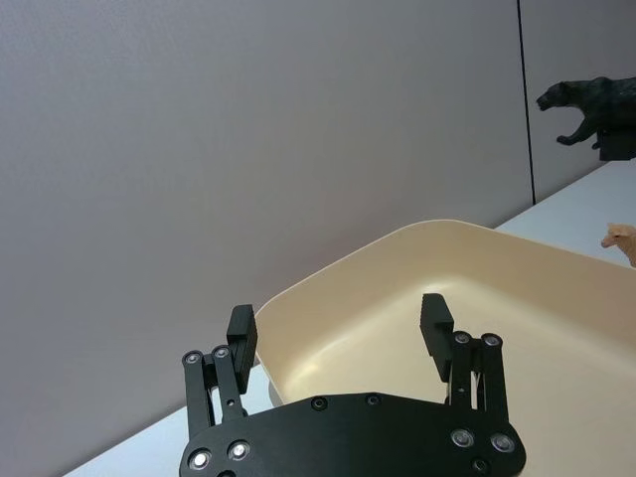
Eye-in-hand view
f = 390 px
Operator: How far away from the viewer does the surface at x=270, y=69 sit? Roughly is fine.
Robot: 34 centimetres
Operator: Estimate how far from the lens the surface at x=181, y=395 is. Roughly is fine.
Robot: 39 centimetres
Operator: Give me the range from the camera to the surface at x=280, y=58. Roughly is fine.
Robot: 34 centimetres
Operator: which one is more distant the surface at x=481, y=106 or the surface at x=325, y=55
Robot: the surface at x=481, y=106
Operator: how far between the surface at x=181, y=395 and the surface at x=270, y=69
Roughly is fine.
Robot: 32 centimetres
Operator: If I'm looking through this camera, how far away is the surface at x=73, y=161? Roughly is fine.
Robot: 29 centimetres
